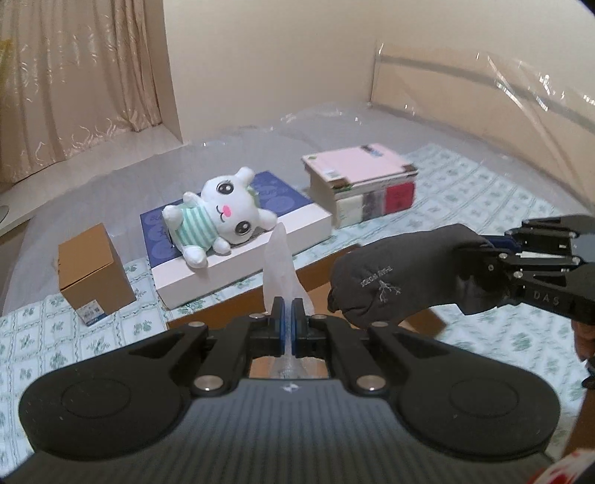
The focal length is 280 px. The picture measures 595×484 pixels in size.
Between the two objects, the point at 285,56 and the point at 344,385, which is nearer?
the point at 344,385

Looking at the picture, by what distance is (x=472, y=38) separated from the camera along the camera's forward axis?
89.7 cm

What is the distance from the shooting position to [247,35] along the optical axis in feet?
3.381

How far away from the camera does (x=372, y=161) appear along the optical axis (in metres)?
0.633

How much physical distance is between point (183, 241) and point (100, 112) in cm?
164.0

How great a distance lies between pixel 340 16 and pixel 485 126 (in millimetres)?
989

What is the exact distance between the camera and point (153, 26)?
0.963 m

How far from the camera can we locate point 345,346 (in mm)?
79

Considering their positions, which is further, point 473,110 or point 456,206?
point 473,110

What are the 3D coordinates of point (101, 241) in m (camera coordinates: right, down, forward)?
(-0.364, 0.011, 0.449)

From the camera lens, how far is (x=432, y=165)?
846 mm

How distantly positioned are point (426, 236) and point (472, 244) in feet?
0.143

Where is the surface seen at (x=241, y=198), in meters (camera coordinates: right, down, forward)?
(-0.081, -0.062, 0.458)

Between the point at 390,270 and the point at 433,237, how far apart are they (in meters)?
0.048

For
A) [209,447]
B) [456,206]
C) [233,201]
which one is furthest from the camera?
[456,206]

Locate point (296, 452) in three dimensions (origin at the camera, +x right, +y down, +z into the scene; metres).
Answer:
(0.001, 0.040, 0.039)

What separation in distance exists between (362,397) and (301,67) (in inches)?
59.73

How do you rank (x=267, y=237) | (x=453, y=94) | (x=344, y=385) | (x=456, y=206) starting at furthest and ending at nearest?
(x=453, y=94) → (x=456, y=206) → (x=267, y=237) → (x=344, y=385)

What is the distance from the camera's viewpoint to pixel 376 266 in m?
0.240

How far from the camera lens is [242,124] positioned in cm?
126.9

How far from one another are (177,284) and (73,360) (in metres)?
0.255

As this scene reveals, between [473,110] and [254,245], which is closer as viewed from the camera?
[254,245]

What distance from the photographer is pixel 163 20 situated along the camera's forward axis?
2.626 feet
